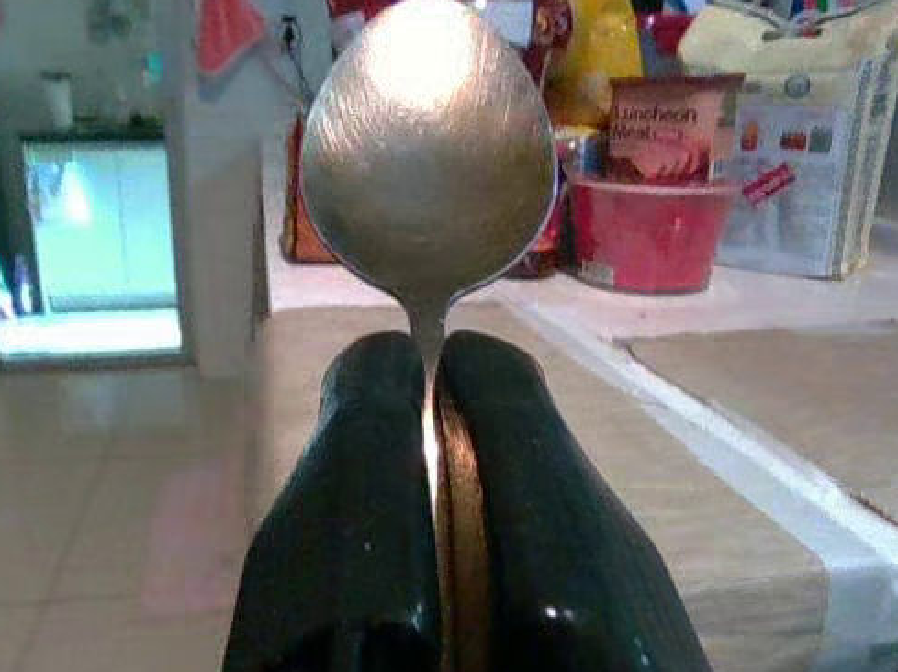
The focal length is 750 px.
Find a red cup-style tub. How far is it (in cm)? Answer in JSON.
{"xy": [645, 237], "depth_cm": 56.9}
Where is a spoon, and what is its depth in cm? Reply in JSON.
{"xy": [428, 147], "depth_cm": 12.3}
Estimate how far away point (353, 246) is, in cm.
12.3
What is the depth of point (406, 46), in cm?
12.8
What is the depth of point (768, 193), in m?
0.62
